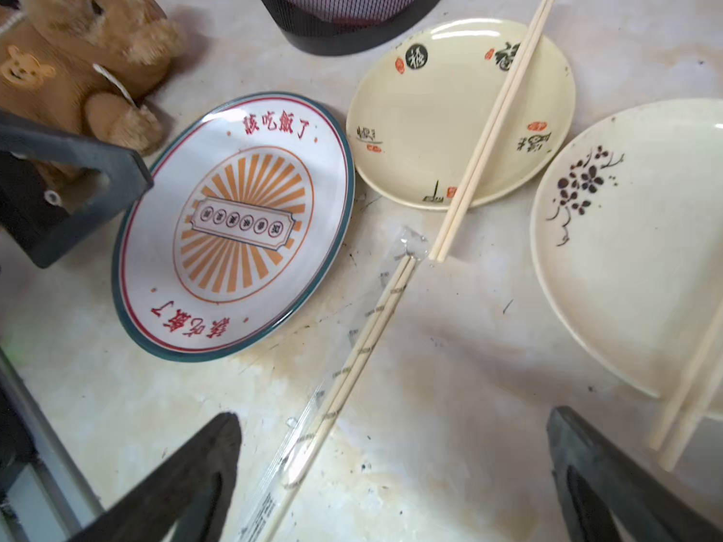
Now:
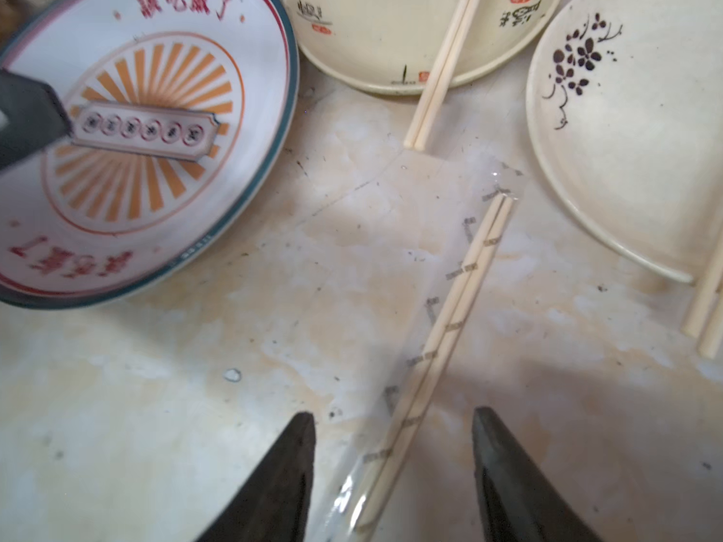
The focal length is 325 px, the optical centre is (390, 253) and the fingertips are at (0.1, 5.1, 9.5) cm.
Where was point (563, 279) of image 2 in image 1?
[558, 376]
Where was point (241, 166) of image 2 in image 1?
[312, 257]
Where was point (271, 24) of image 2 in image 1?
[335, 147]
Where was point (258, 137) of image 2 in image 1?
[324, 235]
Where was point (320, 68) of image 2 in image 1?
[369, 184]
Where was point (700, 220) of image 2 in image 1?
[677, 340]
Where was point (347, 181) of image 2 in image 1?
[386, 273]
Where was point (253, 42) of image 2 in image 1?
[322, 158]
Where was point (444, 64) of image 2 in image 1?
[467, 186]
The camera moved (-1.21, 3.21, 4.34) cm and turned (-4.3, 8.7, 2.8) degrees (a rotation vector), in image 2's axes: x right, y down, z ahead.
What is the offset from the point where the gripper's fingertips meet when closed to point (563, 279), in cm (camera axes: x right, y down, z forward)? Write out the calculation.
In image 1: (558, 376)
Lens distortion: small
Corrected for the turn = (558, 376) rotated by (4.3, -8.7, -2.8) degrees = (501, 336)
Parallax in x = 501 - 563 = -62 px
Pixels from centre = 501 - 390 = 111 px
Depth = (focal length · move right - pixels from centre · move ahead) / parallax = (325 · (-1.21) - 111 · 4.34) / (-62) = (-393.25 - 481.74) / (-62) = -874.99 / (-62) = 14.1 cm
Right of the camera = (x - centre x) · depth / focal length = (563 - 390) · 14.1 / 325 = 7.5 cm
Down from the camera = (y - centre y) · depth / focal length = (279 - 253) · 14.1 / 325 = 1.1 cm
Offset = (right, down, depth) - fingertips = (7.5, 1.1, 14.1) - (0.1, 5.1, 9.5) = (7.4, -4.0, 4.6) cm
Would the fingertips close on that exact spot? no
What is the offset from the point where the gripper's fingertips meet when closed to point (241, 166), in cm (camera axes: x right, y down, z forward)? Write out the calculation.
In image 1: (312, 257)
Lens distortion: small, but non-square pixels can throw off triangulation
Estimated depth ≈ 16.7 cm
Right of the camera ≈ -7.7 cm
Down from the camera ≈ -4.2 cm
Offset = (right, down, depth) - fingertips = (-7.7, -4.2, 16.7) - (0.1, 5.1, 9.5) = (-7.8, -9.3, 7.2) cm
Would the fingertips close on that exact spot? no
